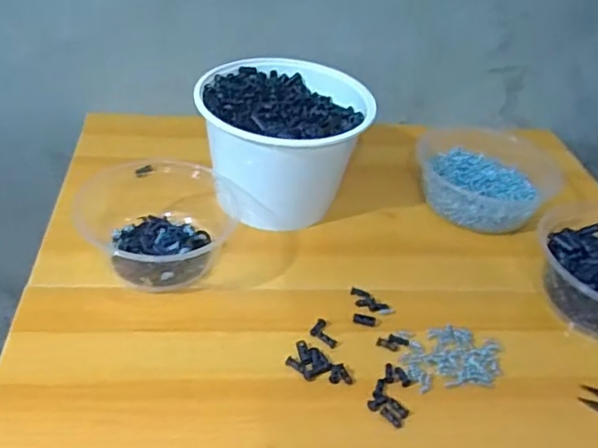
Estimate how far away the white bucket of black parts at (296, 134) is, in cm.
59.2
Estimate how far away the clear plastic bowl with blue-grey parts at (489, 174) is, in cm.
61.9
